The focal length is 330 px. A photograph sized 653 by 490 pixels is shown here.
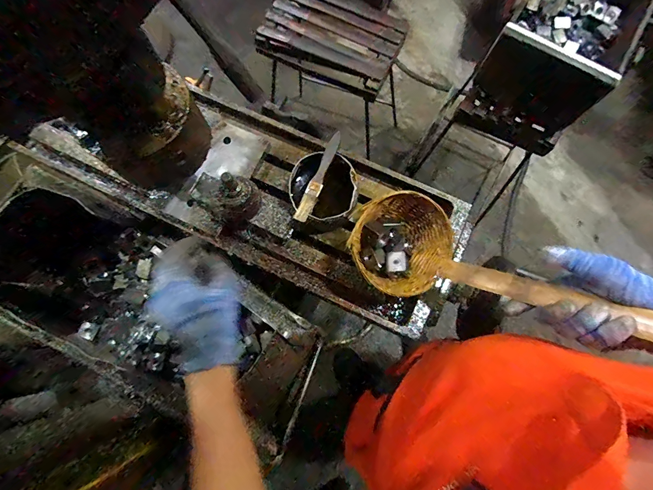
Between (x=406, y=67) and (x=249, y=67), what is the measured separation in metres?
0.762

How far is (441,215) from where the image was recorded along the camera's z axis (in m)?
0.459

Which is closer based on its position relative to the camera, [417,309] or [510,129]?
[417,309]

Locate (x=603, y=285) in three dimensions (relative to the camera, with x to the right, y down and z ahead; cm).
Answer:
(26.1, 3.8, 31.6)

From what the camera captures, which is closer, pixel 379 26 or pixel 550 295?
pixel 550 295

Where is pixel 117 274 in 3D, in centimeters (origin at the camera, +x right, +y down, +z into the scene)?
(-37.3, 5.4, 59.9)

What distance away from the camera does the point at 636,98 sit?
1.555 m

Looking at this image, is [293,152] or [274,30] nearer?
[293,152]

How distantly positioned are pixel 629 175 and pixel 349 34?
165.3cm

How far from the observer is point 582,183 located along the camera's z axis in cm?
148.8

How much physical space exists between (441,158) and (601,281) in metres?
1.238

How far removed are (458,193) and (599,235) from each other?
63.7 cm

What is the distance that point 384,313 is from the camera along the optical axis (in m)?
0.508

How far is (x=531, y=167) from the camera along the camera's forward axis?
1512 mm

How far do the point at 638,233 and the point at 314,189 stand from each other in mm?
1689

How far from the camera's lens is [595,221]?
1.464 meters

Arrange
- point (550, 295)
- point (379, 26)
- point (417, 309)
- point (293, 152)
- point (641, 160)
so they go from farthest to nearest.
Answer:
1. point (641, 160)
2. point (379, 26)
3. point (293, 152)
4. point (417, 309)
5. point (550, 295)

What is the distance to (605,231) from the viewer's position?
4.755ft

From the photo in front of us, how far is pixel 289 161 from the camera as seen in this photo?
0.568 meters

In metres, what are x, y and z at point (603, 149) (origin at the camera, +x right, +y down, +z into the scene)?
(1.379, -0.476, 1.669)

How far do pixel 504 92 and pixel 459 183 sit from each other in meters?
0.704

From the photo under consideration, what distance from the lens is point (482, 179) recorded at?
4.915 ft

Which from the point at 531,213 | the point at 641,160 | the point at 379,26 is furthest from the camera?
the point at 641,160
